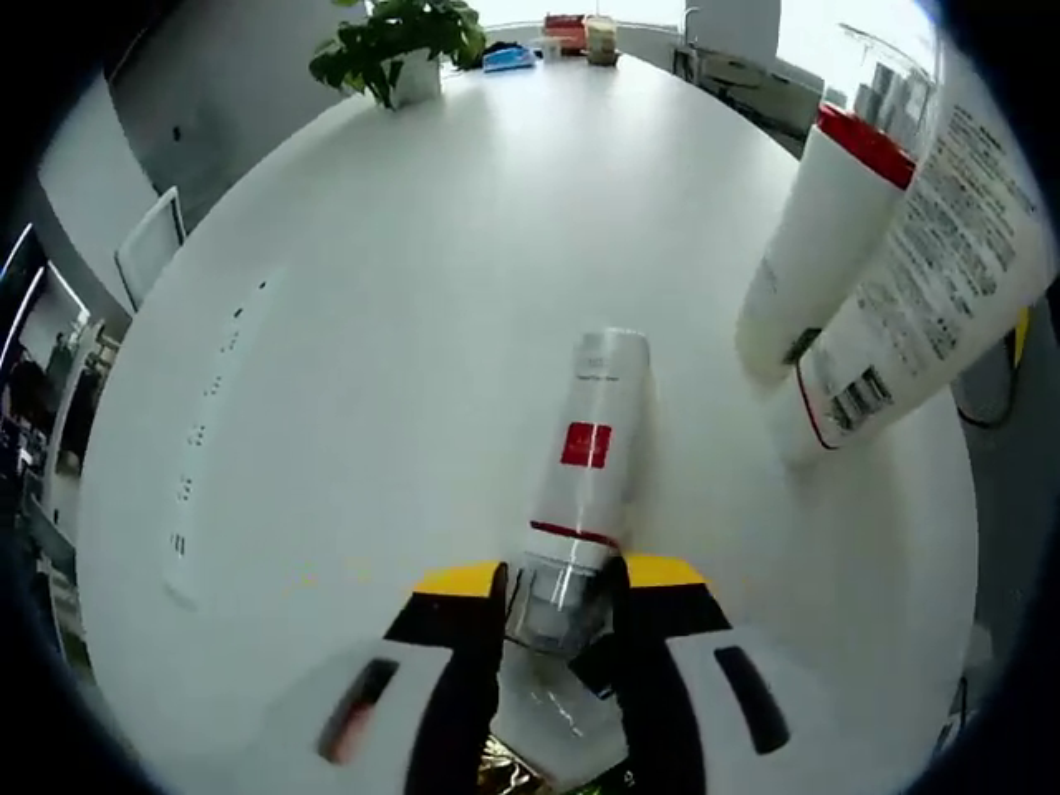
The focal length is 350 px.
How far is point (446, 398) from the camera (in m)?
0.161
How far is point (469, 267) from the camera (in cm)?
20.3
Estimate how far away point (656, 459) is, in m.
0.139
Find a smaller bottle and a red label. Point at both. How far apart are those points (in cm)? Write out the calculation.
Smaller bottle: at (575, 534), depth ≈ 9.9 cm
Red label: at (587, 443), depth ≈ 11.5 cm
Gap across the image ≈ 2.6 cm
Depth gap = 11.5 - 9.9 = 1.6 cm
Straight-line distance = √(gap across the image² + depth gap²) = √(2.6² + 1.6²) = 3.1 cm
